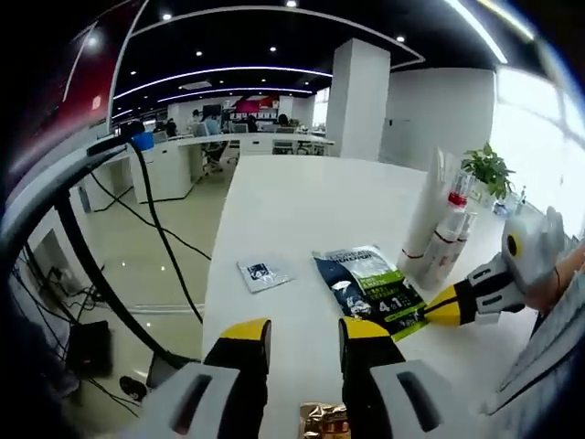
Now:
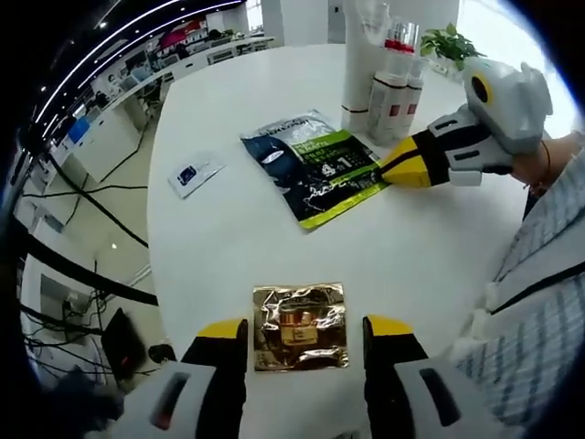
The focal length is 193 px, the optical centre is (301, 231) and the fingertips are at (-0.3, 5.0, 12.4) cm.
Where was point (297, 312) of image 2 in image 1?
[338, 422]
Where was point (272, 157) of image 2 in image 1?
[341, 285]
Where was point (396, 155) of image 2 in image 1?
[438, 301]
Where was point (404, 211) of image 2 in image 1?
[436, 344]
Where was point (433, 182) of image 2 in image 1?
[462, 321]
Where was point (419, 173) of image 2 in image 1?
[453, 316]
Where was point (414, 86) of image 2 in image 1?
[462, 238]
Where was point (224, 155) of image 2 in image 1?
[296, 266]
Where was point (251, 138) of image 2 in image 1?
[323, 260]
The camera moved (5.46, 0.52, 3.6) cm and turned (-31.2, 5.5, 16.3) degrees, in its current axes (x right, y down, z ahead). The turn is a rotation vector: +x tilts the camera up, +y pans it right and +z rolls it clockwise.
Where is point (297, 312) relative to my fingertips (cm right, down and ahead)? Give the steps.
Match in image 1: (338, 422)
Lens distortion: too large to triangulate
Estimated depth ≈ 12.0 cm
Right of the camera ≈ -0.3 cm
Down from the camera ≈ 5.3 cm
From the fingertips = (right, down, depth) - fingertips = (-0.3, 5.3, 12.0) - (-0.3, 5.0, 12.4) = (0.0, 0.3, -0.4) cm
Would the fingertips close on that exact spot? yes
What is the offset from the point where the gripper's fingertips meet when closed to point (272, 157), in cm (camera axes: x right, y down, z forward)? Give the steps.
Match in image 1: (341, 285)
Lens distortion: too large to triangulate
Estimated depth ≈ 18.9 cm
Right of the camera ≈ -3.0 cm
Down from the camera ≈ -7.6 cm
From the fingertips = (right, down, depth) - fingertips = (-3.0, -7.6, 18.9) - (-0.3, 5.0, 12.4) = (-2.7, -12.6, 6.5) cm
Would the fingertips close on that exact spot? no
